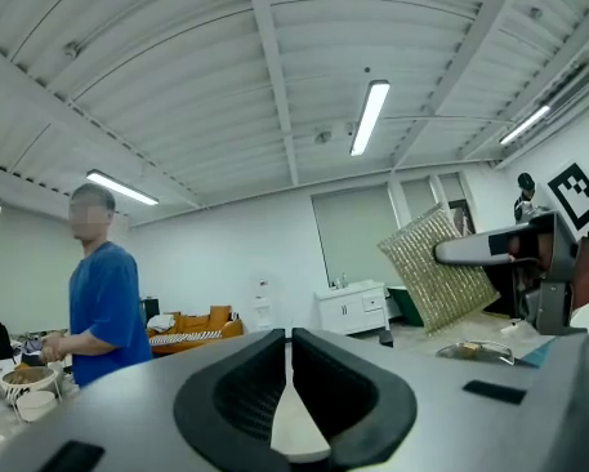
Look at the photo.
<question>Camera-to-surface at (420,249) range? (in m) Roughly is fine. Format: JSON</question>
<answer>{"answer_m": 0.2}</answer>
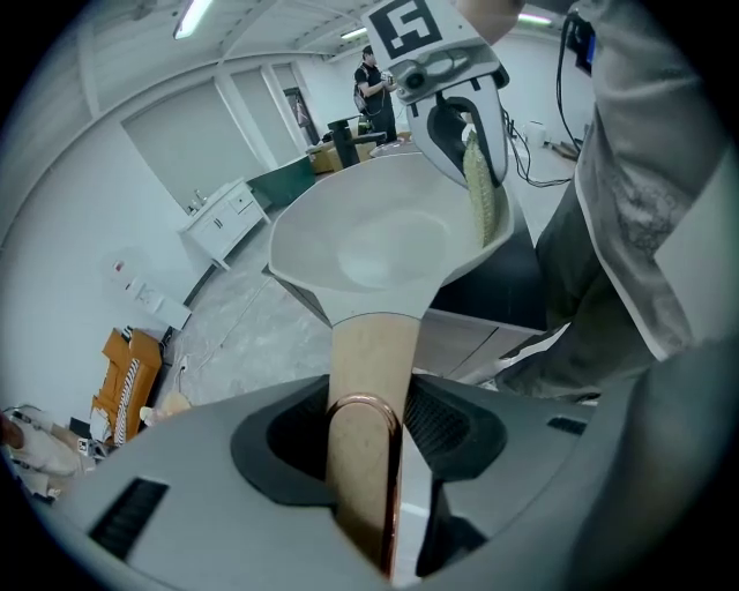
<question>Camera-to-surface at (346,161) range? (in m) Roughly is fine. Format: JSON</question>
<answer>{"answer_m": 0.4}</answer>
